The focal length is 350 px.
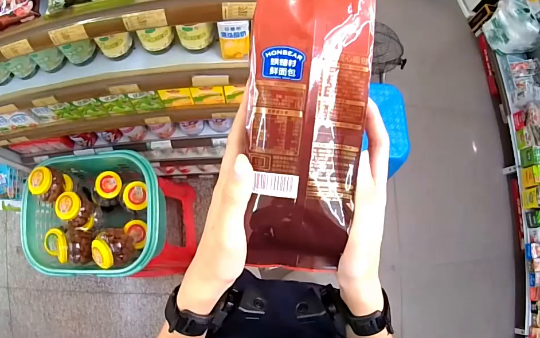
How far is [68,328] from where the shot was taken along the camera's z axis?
52.97 inches

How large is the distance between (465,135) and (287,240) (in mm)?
1771

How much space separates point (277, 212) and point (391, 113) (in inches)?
39.40

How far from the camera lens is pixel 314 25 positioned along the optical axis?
216mm

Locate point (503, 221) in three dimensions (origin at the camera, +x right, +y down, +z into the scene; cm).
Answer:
(125.3, 24.3, 158.6)

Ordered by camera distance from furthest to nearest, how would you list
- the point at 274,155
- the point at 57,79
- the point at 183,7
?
1. the point at 57,79
2. the point at 183,7
3. the point at 274,155

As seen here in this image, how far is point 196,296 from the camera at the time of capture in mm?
285

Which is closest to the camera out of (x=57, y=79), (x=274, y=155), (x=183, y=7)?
(x=274, y=155)

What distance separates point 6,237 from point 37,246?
0.986 metres

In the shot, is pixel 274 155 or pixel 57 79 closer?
pixel 274 155

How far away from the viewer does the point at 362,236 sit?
25.4cm

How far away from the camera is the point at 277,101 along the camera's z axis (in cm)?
22.8

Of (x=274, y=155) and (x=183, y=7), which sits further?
(x=183, y=7)

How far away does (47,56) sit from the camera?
0.545m

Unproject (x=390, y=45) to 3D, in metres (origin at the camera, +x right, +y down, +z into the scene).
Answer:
(0.492, -0.526, 1.355)

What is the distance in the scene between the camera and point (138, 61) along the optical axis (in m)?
0.604

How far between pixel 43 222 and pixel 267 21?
3.186 ft

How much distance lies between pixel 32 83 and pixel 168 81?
30.0 cm

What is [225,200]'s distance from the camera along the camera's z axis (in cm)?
23.9

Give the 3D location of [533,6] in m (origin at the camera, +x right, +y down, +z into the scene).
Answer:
(1.354, -0.916, 1.326)

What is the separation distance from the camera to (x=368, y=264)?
269 mm

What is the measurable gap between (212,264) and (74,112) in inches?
24.54
